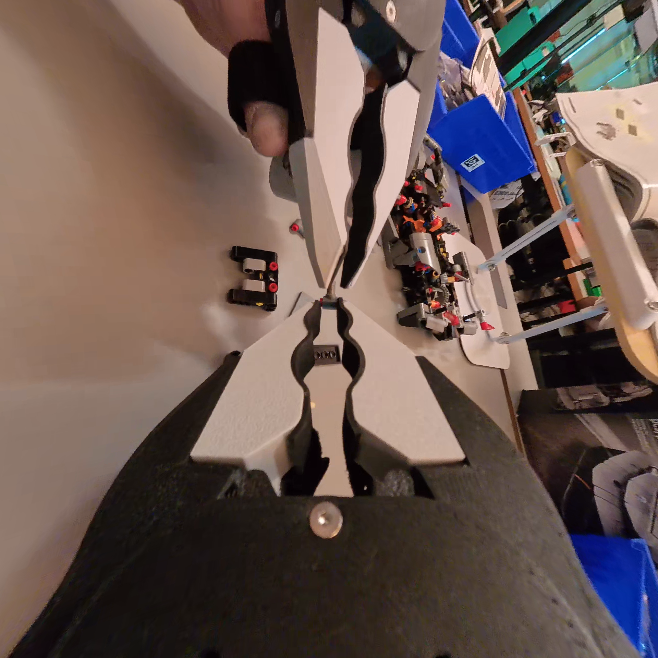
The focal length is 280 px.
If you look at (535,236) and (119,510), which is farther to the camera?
(535,236)

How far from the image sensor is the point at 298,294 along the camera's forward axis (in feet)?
0.718

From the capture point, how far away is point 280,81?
0.119 m

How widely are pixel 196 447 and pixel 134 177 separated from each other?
0.174 m

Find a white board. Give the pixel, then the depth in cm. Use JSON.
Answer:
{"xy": [484, 341], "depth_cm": 42.4}

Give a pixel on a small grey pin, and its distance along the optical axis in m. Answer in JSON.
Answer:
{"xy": [331, 290], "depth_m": 0.146}

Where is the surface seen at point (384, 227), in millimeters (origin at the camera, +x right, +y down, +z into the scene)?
(63, -116, 315)

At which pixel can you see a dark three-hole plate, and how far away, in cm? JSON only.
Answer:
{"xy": [326, 354], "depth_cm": 21.9}

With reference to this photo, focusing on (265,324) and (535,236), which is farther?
(535,236)

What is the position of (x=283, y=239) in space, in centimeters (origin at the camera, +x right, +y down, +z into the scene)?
(-3.7, -7.3, 22.4)

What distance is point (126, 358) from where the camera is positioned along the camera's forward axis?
5.43 inches

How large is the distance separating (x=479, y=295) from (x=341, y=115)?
0.400m

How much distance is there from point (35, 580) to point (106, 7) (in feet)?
1.024

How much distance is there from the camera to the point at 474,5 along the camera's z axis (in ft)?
6.814

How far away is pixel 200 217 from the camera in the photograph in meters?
0.182

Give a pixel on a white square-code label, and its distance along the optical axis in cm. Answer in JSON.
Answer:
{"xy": [472, 163], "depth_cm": 53.7}

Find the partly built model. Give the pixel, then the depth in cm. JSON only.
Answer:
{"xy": [427, 256], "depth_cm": 28.1}

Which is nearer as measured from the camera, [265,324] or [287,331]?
[287,331]

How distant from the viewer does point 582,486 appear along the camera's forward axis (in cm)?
37.3

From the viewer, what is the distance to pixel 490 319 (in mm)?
456

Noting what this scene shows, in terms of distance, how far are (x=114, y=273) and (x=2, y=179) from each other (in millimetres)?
57

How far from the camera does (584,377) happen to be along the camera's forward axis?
96.8cm
